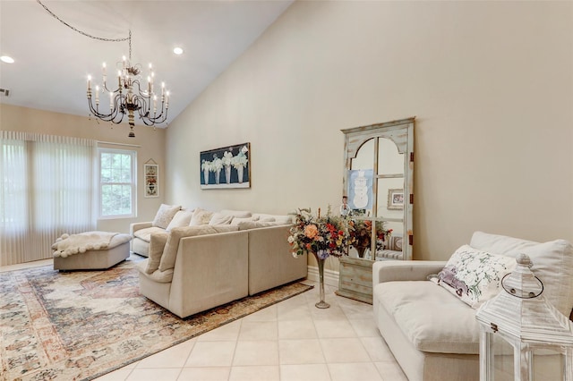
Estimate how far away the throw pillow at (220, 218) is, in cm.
431.4
